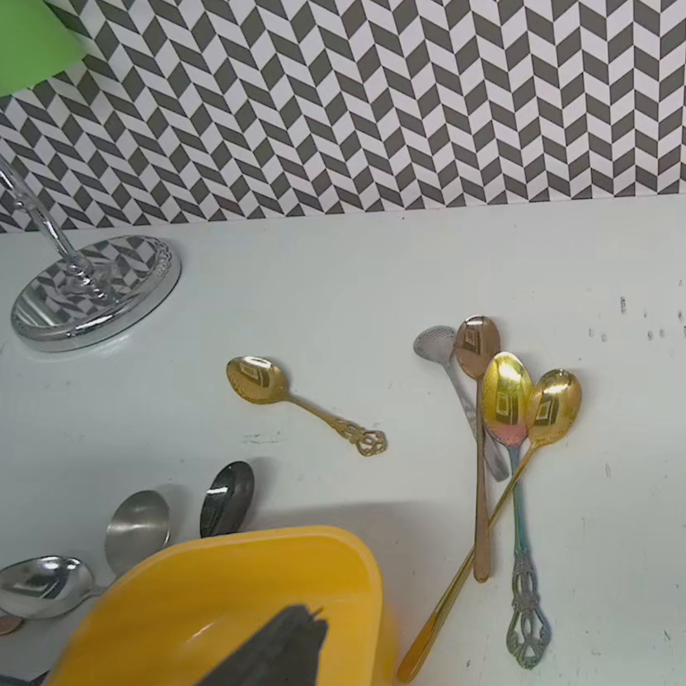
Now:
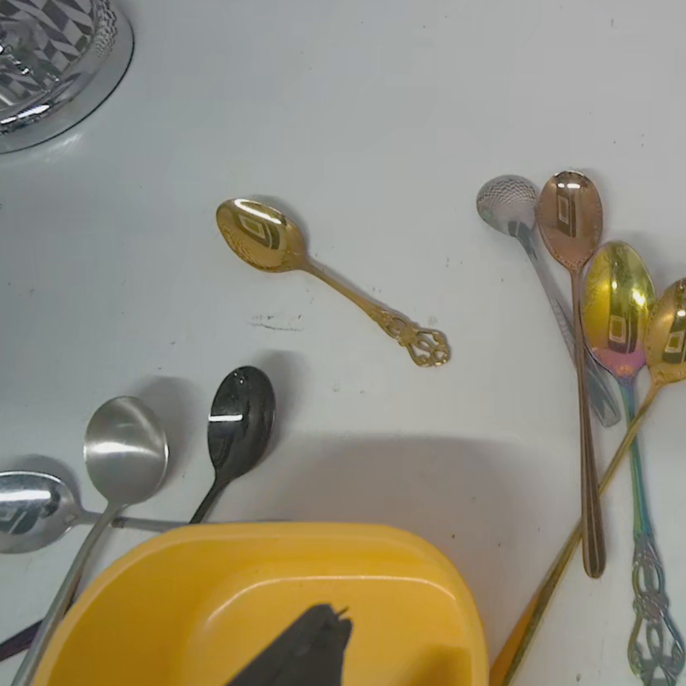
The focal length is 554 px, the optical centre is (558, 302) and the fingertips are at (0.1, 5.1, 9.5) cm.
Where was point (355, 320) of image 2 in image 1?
[320, 430]
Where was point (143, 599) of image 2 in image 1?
[143, 608]
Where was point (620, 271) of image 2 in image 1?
[504, 369]
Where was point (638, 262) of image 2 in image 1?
[520, 364]
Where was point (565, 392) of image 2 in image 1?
[468, 461]
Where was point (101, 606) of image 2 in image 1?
[111, 612]
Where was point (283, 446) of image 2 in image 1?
[255, 520]
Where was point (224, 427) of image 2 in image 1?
[218, 498]
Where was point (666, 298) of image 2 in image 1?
[538, 384]
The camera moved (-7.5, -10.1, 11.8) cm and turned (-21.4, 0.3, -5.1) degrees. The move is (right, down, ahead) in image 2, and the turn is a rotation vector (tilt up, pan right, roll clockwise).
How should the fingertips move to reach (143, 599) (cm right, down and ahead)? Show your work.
Same point in image 1: (143, 608)
Lens distortion: small
Without the rotation = (143, 608) rotated by (21.4, -0.3, 5.1) degrees = (169, 343)
Parallax in y = 343 - 599 = -256 px
Pixels from centre = 343 - 302 = 41 px
Depth = (focal length · move down - pixels from centre · move ahead) / parallax = (554 · (-10.1) - 41 · 11.8) / (-256) = (-5595.4 - 483.8) / (-256) = -6079.2 / (-256) = 23.7 cm
Right of the camera ≈ -17.9 cm
Down from the camera ≈ 11.9 cm
From the fingertips = (right, down, depth) - fingertips = (-17.9, 11.9, 23.7) - (0.1, 5.1, 9.5) = (-18.0, 6.8, 14.2) cm
Would closing now pinch that exact spot? no
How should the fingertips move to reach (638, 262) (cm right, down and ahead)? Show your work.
Same point in image 1: (520, 364)
Lens distortion: small
Without the rotation = (520, 364) rotated by (21.4, -0.3, 5.1) degrees = (520, 150)
Parallax in x = 520 - 638 = -118 px
Pixels from centre = 520 - 558 = -38 px
Depth = (focal length · move right - pixels from centre · move ahead) / parallax = (554 · (-7.5) - (-38) · 11.8) / (-118) = (-4155 - (-448.4)) / (-118) = -3706.6 / (-118) = 31.4 cm
Right of the camera ≈ 4.6 cm
Down from the camera ≈ -2.1 cm
From the fingertips = (right, down, depth) - fingertips = (4.6, -2.1, 31.4) - (0.1, 5.1, 9.5) = (4.5, -7.2, 21.9) cm
Would closing now pinch that exact spot? no
